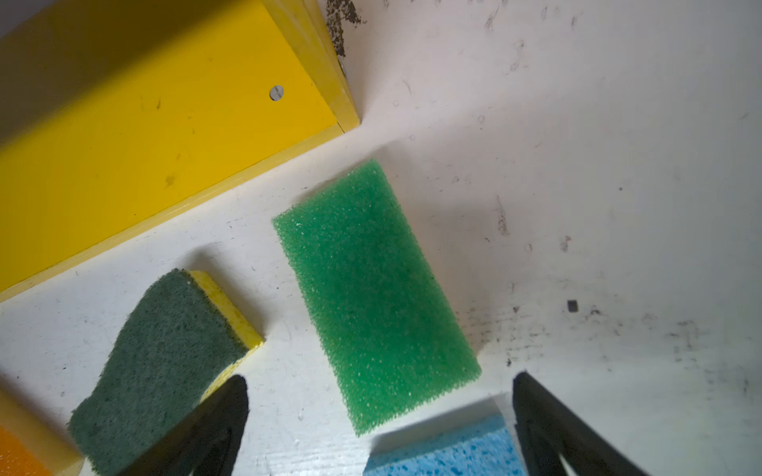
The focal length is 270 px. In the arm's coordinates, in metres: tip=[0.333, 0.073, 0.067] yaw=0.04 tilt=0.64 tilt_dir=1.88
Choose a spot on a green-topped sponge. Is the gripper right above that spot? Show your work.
Green-topped sponge: pixel (375, 292)
Where the gripper would land: (392, 356)
Offset right in the image ≈ -0.008 m
Offset up in the image ≈ 0.028 m
Image right, in the arm's axes = (cos(yaw), sin(yaw)) = (cos(0.04), sin(0.04)) = (0.999, 0.040)
Image up, in the arm's axes = (-sin(yaw), cos(yaw)) = (-0.040, 0.999)
Move = offset right · image right + offset up · image up = -0.008 · (0.999, 0.040) + 0.028 · (-0.040, 0.999) = (-0.009, 0.028) m
Goal = tip + move = (0.333, 0.073) + (-0.009, 0.028) = (0.324, 0.101) m
Distance to move = √((-0.009)² + 0.028²) = 0.029 m
Lined up (within 0.02 m)? 0.029 ≥ 0.02, so no
